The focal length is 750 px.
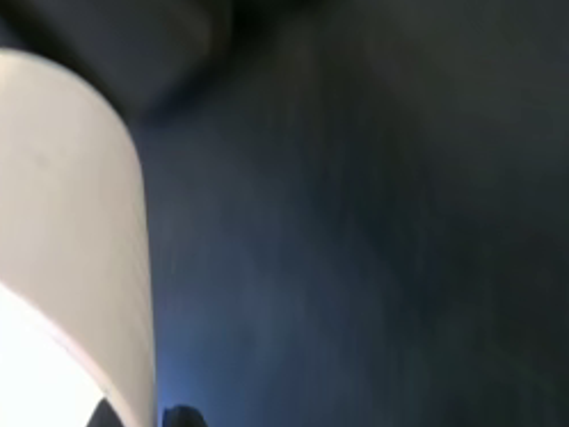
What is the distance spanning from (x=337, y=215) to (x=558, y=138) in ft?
0.35

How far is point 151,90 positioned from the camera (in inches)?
13.95

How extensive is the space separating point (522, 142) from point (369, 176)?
71mm

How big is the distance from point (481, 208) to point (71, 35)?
0.689 feet

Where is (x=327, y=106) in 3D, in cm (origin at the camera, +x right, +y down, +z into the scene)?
(1.9, -5.1, 36.3)

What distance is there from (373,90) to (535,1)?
0.276 ft

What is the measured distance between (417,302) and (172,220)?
0.392 ft

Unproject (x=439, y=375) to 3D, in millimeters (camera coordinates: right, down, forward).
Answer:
(68, 74, 364)

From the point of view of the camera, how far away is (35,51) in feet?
1.16

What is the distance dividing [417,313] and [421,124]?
0.09m

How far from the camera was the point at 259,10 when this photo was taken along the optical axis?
0.36 meters

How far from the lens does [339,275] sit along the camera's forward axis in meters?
0.36

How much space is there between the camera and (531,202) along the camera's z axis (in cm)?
36.9

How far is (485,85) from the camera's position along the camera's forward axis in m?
0.37

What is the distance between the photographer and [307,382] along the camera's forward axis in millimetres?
360

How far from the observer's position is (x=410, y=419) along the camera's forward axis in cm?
36.3

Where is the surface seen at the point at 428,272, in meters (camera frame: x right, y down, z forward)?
(0.064, 0.027, 0.365)

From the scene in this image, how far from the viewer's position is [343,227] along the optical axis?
363mm
